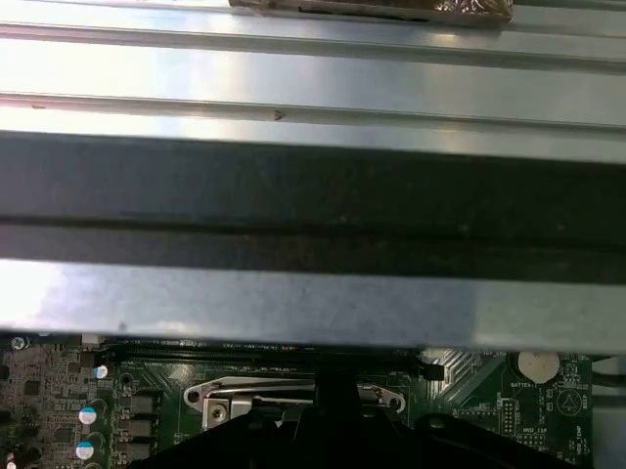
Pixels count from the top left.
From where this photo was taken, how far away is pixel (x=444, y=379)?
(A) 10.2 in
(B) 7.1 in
(B) 7.1 in
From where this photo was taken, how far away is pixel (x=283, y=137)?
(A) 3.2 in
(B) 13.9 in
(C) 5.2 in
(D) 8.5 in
(D) 8.5 in
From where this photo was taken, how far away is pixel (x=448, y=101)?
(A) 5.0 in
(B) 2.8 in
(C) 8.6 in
(C) 8.6 in
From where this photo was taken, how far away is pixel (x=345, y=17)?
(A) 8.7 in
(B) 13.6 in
(A) 8.7 in
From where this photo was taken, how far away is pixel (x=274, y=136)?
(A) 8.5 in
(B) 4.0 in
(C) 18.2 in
(A) 8.5 in
